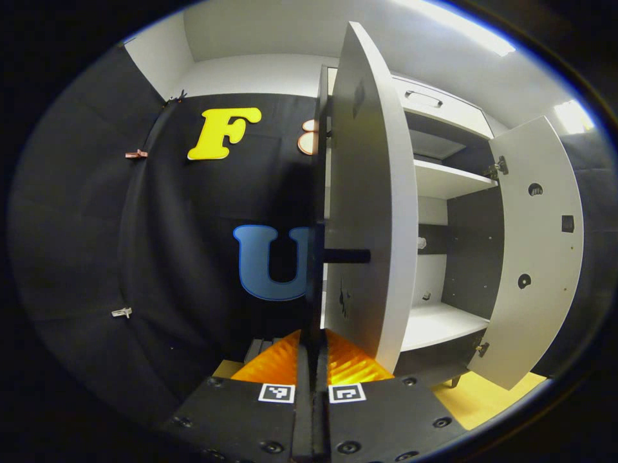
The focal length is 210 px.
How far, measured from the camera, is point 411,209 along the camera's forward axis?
0.090 m

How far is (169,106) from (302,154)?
0.700m

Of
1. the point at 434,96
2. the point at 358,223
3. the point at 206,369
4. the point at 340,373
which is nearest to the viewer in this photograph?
the point at 340,373

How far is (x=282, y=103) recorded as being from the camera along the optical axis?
696 millimetres

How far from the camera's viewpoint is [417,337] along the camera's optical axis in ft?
1.300

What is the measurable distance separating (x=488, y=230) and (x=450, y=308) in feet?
1.054

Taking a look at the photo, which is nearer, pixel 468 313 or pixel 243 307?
pixel 468 313

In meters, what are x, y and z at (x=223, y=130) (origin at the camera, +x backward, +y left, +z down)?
(-0.643, 0.322, -0.431)

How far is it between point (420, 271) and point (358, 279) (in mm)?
594

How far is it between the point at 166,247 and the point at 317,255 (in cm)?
69.1

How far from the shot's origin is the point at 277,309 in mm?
644

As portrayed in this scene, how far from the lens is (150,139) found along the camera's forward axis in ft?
1.905

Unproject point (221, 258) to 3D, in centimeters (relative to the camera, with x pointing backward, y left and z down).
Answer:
(-62.3, 28.4, 10.0)

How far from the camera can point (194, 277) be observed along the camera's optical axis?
602mm

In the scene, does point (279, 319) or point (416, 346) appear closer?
point (416, 346)

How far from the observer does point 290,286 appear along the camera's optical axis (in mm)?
657

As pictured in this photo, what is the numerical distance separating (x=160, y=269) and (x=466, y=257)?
3.340ft

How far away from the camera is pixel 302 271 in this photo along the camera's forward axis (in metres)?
0.666

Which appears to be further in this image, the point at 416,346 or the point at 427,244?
the point at 427,244

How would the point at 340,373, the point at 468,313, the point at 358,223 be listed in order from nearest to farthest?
the point at 340,373 < the point at 358,223 < the point at 468,313

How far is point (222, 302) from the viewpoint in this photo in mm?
613

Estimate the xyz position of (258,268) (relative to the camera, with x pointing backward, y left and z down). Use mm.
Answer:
(-643, 164, 136)

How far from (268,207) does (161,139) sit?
22.66 inches
